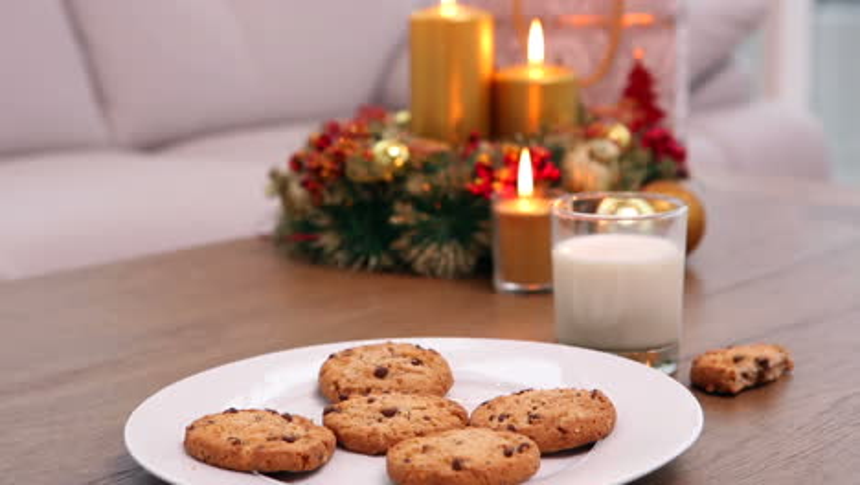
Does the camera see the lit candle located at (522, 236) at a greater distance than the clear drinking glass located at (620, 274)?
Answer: yes
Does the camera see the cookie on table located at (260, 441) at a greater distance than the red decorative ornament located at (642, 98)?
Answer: no
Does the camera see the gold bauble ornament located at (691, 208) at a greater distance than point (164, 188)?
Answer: no
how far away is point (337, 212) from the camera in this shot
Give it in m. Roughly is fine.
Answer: roughly 1.33 m
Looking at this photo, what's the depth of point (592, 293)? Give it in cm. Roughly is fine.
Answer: roughly 108 cm
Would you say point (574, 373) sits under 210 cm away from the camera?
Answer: yes
